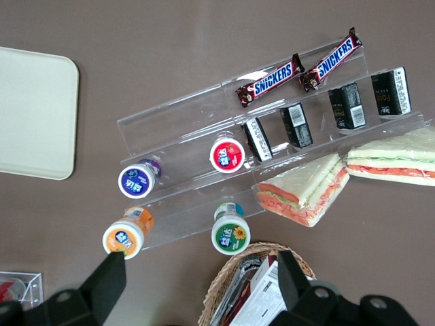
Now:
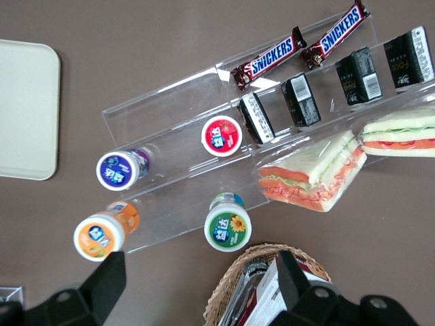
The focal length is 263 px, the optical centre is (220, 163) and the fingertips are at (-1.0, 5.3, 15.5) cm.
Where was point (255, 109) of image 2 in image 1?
[256, 132]
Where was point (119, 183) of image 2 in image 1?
[138, 192]
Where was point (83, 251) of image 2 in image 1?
[109, 251]
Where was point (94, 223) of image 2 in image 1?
[120, 229]
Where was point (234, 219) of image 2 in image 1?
[236, 229]
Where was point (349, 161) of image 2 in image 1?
[333, 182]
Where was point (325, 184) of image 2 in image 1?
[311, 205]
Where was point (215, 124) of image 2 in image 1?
[222, 146]
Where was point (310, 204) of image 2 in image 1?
[299, 220]
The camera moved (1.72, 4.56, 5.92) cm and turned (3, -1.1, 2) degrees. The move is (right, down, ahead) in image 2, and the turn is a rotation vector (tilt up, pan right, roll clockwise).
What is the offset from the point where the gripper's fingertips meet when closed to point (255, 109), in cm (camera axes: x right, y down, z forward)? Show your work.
Same point in image 1: (256, 132)
Lens distortion: small
Corrected for the turn = (256, 132) rotated by (-3, 1.1, -2) degrees = (260, 144)
Parallax in y = 144 - 109 = 35 px
Pixels from centre = 144 - 163 = -19 px
Depth = (focal length * move down - pixels from centre * move ahead) / parallax = (263 * 4.56 - (-19) * 5.92) / 35 = (1199.28 - (-112.48)) / 35 = 1311.76 / 35 = 37.5 cm
Right of the camera = (x - centre x) * depth / focal length = (255 - 220) * 37.5 / 263 = 5.0 cm
Down from the camera = (y - centre y) * depth / focal length = (109 - 163) * 37.5 / 263 = -7.7 cm
From the fingertips = (right, down, depth) - fingertips = (5.0, -7.7, 37.5) - (-1.0, 5.3, 15.5) = (6.0, -13.0, 22.0) cm
Between the fingers? no
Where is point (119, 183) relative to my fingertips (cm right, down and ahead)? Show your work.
Same point in image 1: (138, 192)
Lens distortion: small
Corrected for the turn = (138, 192) rotated by (-3, 1.1, -2) degrees = (144, 209)
Parallax in y = 209 - 183 = 26 px
Pixels from centre = 209 - 163 = 46 px
Depth = (focal length * move down - pixels from centre * move ahead) / parallax = (263 * 4.56 - 46 * 5.92) / 26 = (1199.28 - 272.32) / 26 = 926.96 / 26 = 35.7 cm
Right of the camera = (x - centre x) * depth / focal length = (119 - 220) * 35.7 / 263 = -13.7 cm
Down from the camera = (y - centre y) * depth / focal length = (183 - 163) * 35.7 / 263 = 2.7 cm
From the fingertips = (right, down, depth) - fingertips = (-13.7, 2.7, 35.7) - (-1.0, 5.3, 15.5) = (-12.7, -2.6, 20.2) cm
Between the fingers? no
